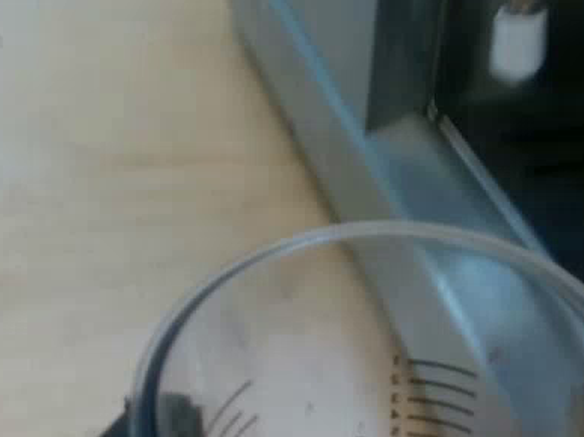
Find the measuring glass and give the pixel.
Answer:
(387, 434)

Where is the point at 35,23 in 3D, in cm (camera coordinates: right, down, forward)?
(-11.2, -8.5, 41.6)

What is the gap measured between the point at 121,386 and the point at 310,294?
0.151 m

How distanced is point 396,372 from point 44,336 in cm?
16.9

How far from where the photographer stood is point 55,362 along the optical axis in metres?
0.261

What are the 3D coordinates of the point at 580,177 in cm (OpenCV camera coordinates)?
(7.7, -1.1, 24.1)

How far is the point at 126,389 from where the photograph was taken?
0.833 ft

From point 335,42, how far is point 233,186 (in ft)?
0.244

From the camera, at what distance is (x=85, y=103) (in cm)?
36.7

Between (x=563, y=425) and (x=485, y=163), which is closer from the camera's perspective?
(x=563, y=425)

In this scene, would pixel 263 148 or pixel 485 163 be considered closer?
pixel 485 163

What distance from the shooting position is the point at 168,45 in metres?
0.406

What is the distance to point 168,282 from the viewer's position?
0.946ft

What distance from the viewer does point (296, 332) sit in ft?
0.390

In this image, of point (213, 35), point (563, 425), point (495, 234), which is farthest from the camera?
point (213, 35)

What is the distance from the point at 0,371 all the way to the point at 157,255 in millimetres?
63

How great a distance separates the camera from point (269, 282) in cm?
11.4

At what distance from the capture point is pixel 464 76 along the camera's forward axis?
10.19 inches
